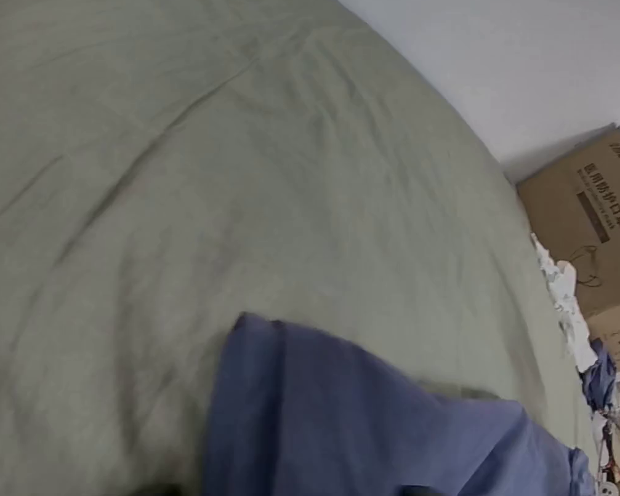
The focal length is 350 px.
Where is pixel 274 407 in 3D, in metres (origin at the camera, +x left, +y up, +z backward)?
(0.014, -0.065, -0.132)

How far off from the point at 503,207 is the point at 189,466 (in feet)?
2.693

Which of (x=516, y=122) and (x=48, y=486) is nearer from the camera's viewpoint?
(x=48, y=486)

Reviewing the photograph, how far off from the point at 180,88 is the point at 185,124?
0.039 m

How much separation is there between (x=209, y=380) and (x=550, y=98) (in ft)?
4.112

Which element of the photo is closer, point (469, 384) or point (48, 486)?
point (48, 486)

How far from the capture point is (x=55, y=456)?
3.16 inches

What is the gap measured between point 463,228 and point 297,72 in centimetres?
27.9

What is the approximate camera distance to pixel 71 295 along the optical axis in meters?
0.114

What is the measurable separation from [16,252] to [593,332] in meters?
1.129

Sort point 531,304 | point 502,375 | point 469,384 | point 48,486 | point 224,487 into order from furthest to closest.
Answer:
point 531,304 > point 502,375 > point 469,384 > point 224,487 > point 48,486

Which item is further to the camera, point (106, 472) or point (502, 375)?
point (502, 375)

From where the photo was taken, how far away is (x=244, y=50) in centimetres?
30.5

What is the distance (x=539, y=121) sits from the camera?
98.1cm

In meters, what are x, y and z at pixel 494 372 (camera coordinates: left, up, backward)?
(-0.197, -0.120, -0.320)

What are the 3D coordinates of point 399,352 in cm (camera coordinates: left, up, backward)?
(-6.2, -6.9, -22.5)

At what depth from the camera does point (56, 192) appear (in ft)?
0.427

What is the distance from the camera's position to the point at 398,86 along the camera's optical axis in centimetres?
60.3

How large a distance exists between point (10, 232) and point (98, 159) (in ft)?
0.193

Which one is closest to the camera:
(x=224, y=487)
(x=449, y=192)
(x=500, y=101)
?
(x=224, y=487)

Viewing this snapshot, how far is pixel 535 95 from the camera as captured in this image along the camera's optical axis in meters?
0.918

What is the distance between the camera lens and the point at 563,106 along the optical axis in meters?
0.912

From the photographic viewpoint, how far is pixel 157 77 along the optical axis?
211 mm
